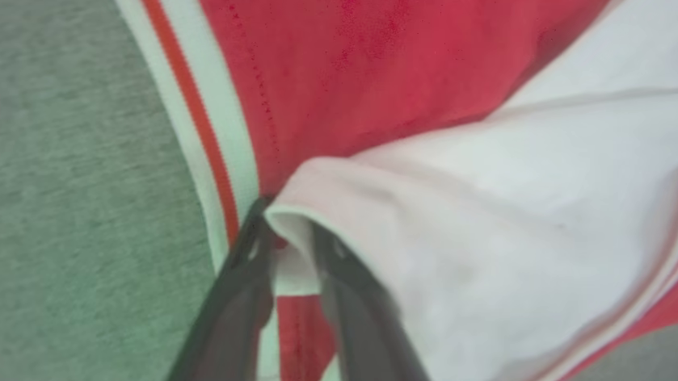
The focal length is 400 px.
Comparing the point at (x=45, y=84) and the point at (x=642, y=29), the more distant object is the point at (x=642, y=29).
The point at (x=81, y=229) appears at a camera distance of 8.2 cm.
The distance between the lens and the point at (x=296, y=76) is 7.7 cm.
